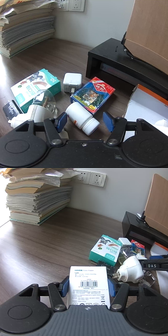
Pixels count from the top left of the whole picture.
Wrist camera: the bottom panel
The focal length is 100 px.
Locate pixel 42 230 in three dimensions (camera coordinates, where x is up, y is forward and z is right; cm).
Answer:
(8.3, 33.3, -15.4)

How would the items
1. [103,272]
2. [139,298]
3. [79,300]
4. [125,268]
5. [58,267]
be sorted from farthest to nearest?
[58,267], [125,268], [103,272], [79,300], [139,298]

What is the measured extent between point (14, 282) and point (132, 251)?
352mm

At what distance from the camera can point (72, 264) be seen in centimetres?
23.8

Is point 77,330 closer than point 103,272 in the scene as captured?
Yes

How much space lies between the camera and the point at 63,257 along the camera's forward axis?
0.25 metres

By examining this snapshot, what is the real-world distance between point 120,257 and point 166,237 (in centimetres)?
31.3

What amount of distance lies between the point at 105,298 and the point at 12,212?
0.51 meters

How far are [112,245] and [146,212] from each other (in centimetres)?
25.3

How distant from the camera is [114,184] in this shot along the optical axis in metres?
0.41

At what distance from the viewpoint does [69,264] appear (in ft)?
0.78

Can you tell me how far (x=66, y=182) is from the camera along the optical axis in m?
0.42

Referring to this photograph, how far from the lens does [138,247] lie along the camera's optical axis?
1.038 feet

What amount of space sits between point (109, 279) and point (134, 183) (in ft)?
1.72

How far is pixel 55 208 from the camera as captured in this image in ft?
1.41

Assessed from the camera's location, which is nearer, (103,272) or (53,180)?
(103,272)

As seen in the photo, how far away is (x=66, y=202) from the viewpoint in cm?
50.1

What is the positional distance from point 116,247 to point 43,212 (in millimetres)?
300

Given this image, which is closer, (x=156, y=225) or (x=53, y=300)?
(x=53, y=300)

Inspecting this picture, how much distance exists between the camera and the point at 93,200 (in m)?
0.50

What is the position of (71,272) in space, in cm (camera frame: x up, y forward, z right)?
(-3.1, 14.4, -1.9)

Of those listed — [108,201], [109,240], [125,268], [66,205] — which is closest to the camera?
[125,268]

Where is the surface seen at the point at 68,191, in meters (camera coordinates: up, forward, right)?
(0.345, 0.469, -0.093)
